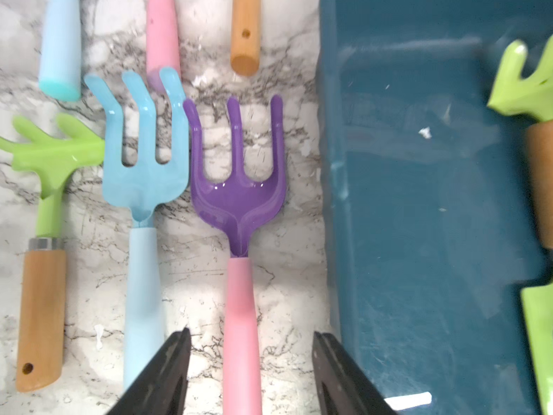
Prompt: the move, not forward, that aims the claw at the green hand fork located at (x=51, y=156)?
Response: left: 14.7 cm, up: 4.0 cm

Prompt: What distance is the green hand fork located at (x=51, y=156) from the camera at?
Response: 17.6 cm

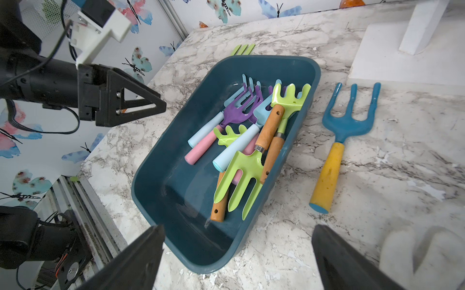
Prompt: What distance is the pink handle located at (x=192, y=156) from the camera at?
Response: 33.4 cm

